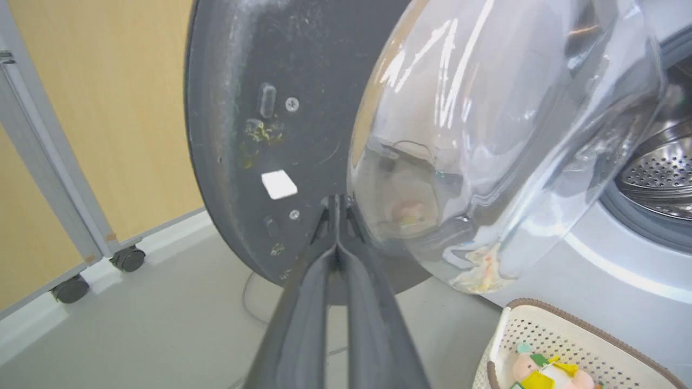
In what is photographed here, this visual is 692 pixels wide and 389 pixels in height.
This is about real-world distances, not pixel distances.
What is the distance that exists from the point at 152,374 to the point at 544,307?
0.76 m

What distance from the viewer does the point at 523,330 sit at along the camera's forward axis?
1.619ft

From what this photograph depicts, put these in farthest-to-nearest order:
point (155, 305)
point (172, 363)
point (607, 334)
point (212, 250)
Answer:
point (212, 250)
point (155, 305)
point (172, 363)
point (607, 334)

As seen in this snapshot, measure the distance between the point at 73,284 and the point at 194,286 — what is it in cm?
31.8

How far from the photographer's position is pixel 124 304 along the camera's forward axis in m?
0.63

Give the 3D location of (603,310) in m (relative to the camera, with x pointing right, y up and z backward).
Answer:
(0.486, -0.230, -0.459)

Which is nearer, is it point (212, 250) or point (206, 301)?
point (206, 301)

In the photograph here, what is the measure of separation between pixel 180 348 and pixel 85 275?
0.41 metres

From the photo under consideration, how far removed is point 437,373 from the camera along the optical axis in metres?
0.51

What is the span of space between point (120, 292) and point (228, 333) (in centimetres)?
34.2

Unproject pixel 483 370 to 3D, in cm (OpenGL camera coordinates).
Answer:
(22.7, -29.6, -40.9)

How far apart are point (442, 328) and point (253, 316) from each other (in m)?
0.43

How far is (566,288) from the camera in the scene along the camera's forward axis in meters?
0.49

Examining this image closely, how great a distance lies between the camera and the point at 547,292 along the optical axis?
0.51 meters

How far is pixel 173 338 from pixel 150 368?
0.07 metres

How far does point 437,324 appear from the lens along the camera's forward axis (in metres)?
0.59

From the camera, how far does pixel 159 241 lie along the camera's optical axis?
2.660ft

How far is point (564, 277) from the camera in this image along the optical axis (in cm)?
48.1

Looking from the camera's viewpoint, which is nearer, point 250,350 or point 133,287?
point 250,350

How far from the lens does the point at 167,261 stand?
743 millimetres

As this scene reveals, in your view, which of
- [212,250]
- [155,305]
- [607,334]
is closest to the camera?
[607,334]

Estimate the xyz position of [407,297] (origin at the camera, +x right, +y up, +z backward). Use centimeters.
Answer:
(16.1, -27.6, -65.0)

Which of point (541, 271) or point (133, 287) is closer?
point (541, 271)
